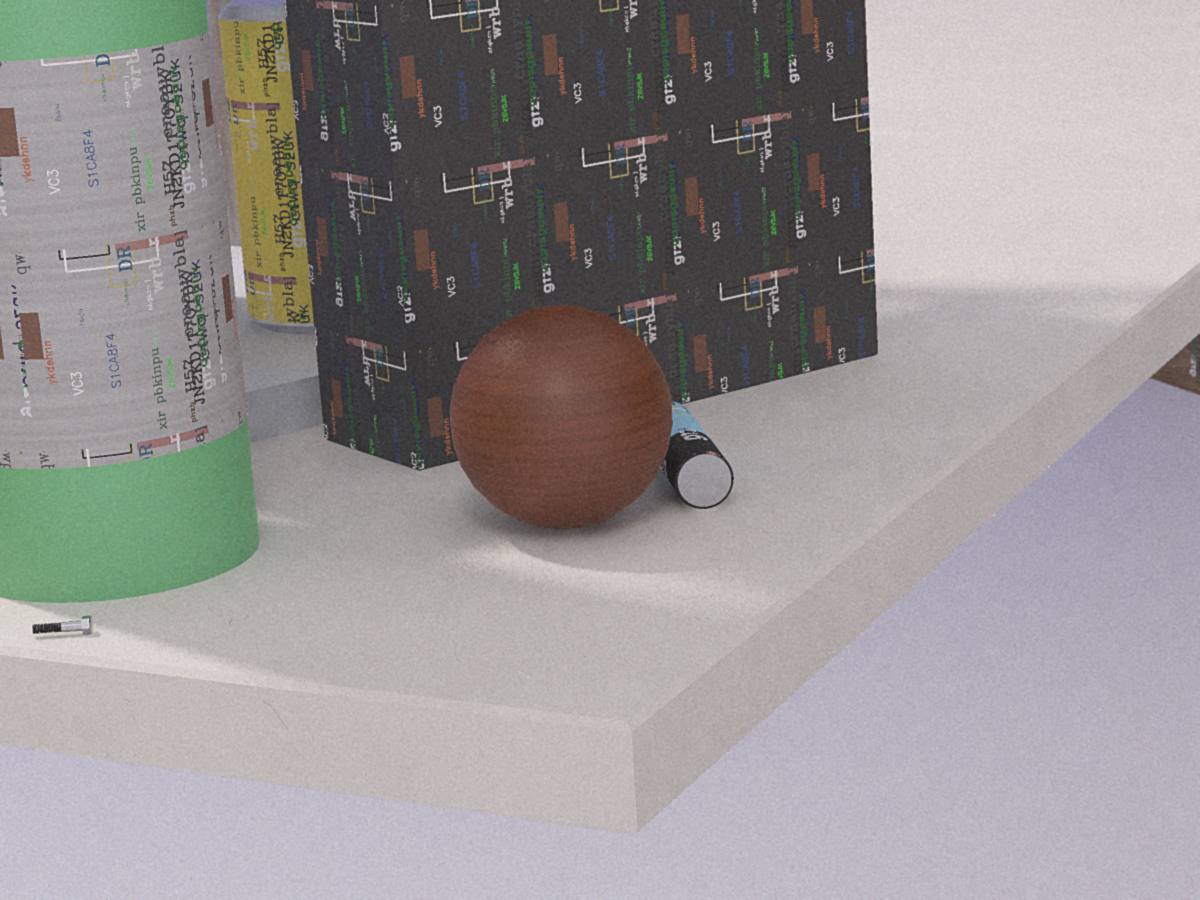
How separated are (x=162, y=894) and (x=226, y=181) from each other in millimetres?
1595

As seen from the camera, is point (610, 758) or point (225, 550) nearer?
point (610, 758)

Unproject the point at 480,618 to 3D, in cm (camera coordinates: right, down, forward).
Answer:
(-3.3, 4.6, 74.2)

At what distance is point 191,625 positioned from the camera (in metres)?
0.75

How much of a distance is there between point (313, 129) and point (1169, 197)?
51.8 centimetres

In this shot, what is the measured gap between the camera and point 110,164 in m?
0.75

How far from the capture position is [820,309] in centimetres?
98.3

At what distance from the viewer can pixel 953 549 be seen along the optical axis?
86.4cm

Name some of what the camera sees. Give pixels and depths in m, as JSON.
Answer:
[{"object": "battery", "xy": [695, 463], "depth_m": 0.824}, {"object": "bolt", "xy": [65, 626], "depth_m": 0.748}]

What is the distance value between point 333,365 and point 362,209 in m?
0.06

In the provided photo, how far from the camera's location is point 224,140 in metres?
1.19

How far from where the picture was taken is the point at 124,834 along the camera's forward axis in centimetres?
281.5

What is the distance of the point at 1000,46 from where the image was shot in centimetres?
182.7

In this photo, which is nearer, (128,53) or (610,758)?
(610,758)

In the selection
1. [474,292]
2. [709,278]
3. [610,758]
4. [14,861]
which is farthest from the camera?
[14,861]

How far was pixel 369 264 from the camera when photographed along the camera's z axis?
88.7 centimetres

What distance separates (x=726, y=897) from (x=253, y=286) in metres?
1.65

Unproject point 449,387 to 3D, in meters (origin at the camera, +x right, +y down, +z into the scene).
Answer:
(-0.049, -0.021, 0.891)
